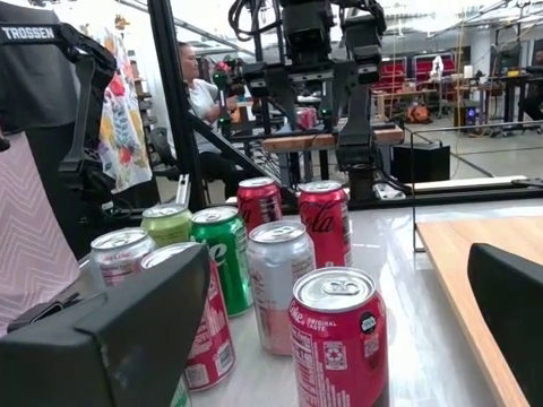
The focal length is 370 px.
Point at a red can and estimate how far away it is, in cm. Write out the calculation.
Position in the image: (338, 329)
Edges: (291, 341), (386, 335)
Size in pixels = √((386 − 291)² + (341 − 335)²) = 95 px
Actual size ≈ 6.0 cm
Distance from the camera = focal length × actual size ÷ size in pixels = 370 × 6.0 ÷ 95 = 23.4 cm
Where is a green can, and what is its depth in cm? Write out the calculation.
Position in the image: (217, 225)
Edges: (207, 208), (251, 304)
Size in pixels = √((251 − 207)² + (304 − 208)²) = 106 px
Actual size ≈ 12.7 cm
Distance from the camera = focal length × actual size ÷ size in pixels = 370 × 12.7 ÷ 106 = 44.3 cm
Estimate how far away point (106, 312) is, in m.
0.066
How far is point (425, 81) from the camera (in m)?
4.229
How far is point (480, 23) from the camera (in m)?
4.173
